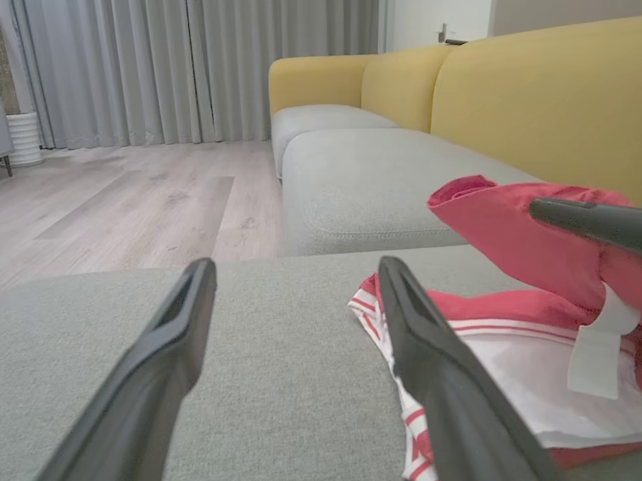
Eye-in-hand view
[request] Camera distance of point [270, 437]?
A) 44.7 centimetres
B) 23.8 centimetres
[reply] B
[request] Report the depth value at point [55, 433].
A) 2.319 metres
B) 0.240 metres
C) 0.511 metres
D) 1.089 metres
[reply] B
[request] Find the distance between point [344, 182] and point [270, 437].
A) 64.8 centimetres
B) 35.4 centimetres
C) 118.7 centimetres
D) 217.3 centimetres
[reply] A
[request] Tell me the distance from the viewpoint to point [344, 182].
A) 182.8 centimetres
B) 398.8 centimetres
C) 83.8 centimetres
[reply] C
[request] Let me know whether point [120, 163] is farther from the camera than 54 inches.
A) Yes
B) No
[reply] A
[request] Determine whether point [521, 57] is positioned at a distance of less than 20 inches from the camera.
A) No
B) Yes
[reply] A
